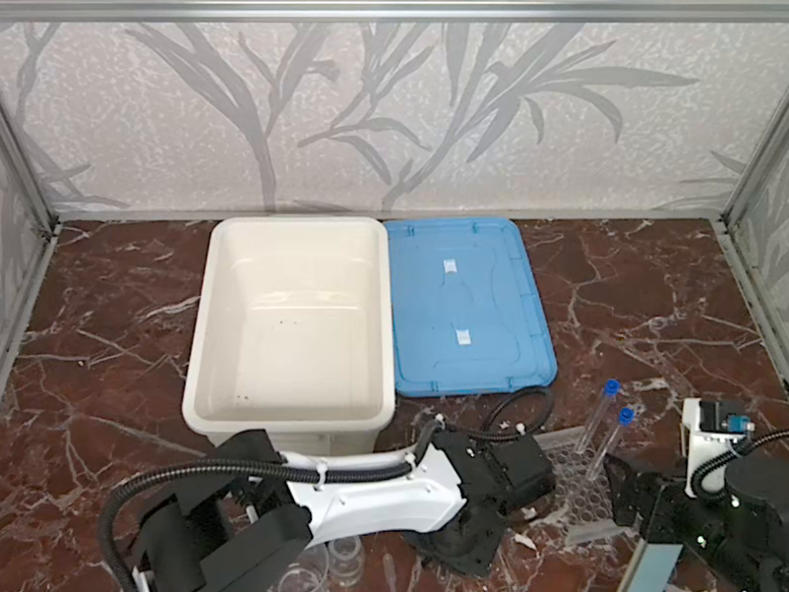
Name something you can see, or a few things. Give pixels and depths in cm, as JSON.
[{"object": "blue plastic bin lid", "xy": [485, 330], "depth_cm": 108.0}]
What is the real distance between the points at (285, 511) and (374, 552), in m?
0.429
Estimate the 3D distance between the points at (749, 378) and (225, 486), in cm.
84.8
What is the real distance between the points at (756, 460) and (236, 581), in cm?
42.5
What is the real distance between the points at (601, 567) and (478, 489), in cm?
34.5
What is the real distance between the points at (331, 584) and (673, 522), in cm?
39.1
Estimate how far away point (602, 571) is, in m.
0.863
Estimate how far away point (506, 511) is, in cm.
71.5
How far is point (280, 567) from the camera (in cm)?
49.2
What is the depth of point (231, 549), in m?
0.487
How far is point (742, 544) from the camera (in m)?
0.581
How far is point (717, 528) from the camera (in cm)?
63.2
